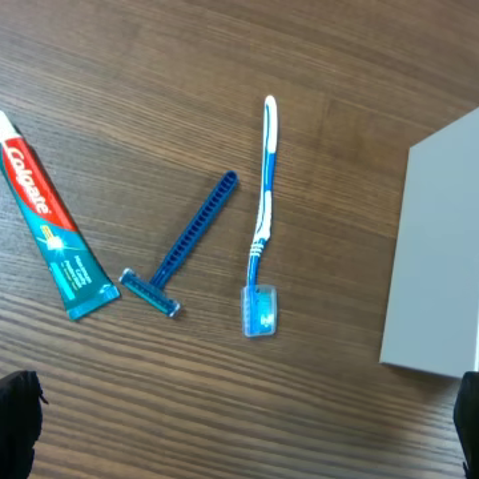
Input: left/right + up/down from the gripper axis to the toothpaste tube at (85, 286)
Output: 10.8 cm to the left; 8.0 cm down
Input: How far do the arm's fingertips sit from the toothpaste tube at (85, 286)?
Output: About 21.8 cm
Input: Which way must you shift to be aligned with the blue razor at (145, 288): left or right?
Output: Left
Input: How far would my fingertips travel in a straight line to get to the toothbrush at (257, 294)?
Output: About 21.9 cm
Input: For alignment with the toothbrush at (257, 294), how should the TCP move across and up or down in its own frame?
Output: 0.5 cm to the right; 10.1 cm down
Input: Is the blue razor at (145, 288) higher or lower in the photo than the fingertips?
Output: Higher
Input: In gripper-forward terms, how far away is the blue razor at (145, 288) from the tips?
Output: About 17.9 cm
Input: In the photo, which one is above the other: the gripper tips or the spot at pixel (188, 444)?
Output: The gripper tips
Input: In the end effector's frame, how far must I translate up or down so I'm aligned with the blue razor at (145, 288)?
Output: 8.6 cm down
